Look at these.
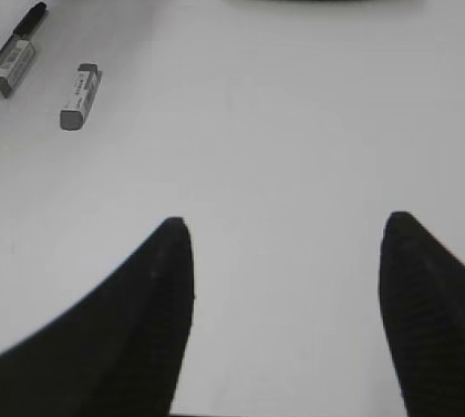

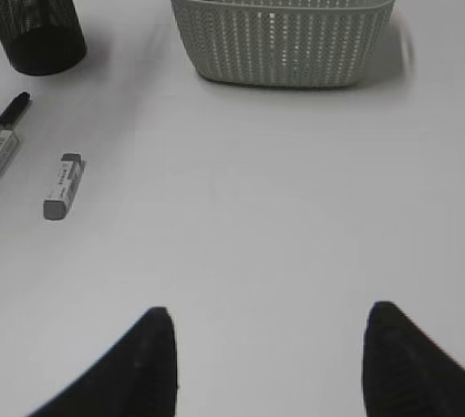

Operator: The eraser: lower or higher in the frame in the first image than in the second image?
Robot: Higher
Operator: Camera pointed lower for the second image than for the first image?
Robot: No
